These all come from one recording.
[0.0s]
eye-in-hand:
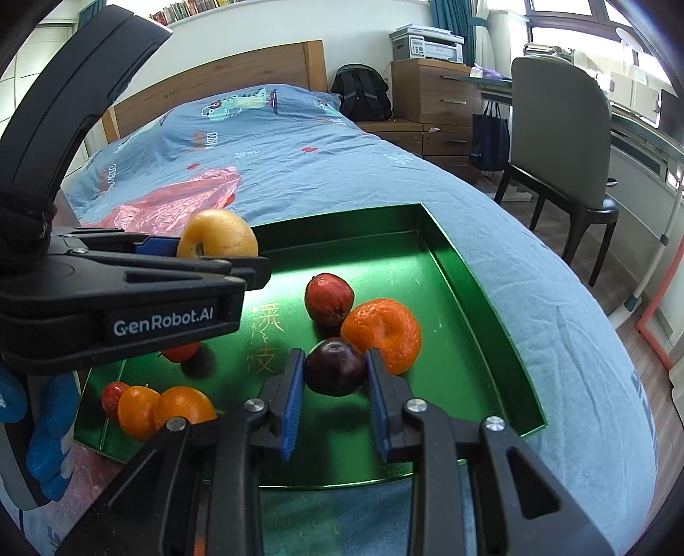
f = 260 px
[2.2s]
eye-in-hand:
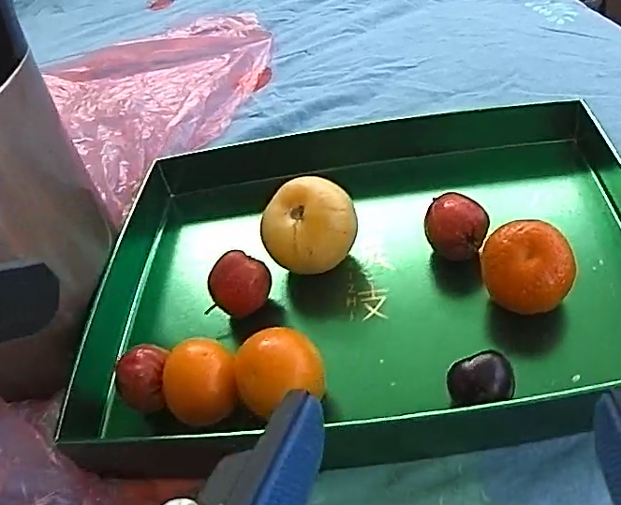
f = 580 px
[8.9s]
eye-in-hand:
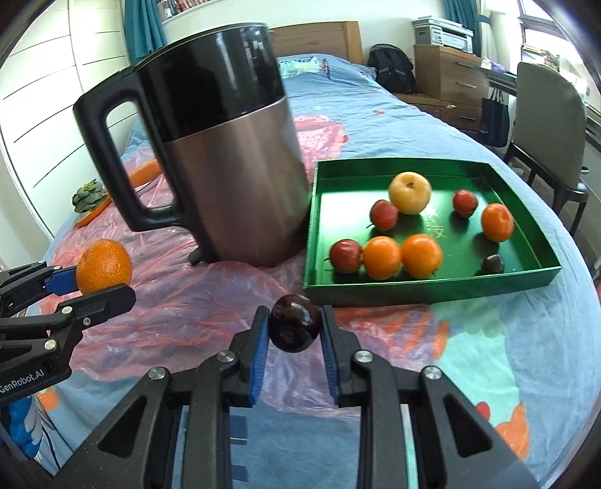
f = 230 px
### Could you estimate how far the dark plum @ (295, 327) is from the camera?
approximately 10.3 cm

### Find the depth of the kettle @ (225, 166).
approximately 16.8 cm

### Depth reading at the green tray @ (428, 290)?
approximately 16.5 cm

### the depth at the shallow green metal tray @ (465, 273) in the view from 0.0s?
approximately 16.8 cm

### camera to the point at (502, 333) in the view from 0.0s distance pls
approximately 12.8 cm

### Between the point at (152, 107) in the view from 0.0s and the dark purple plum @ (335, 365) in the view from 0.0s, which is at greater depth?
the point at (152, 107) in the view from 0.0s

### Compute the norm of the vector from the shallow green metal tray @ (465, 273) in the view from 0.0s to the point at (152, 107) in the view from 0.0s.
approximately 192.8 cm

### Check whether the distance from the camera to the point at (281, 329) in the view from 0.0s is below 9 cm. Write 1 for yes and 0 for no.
0

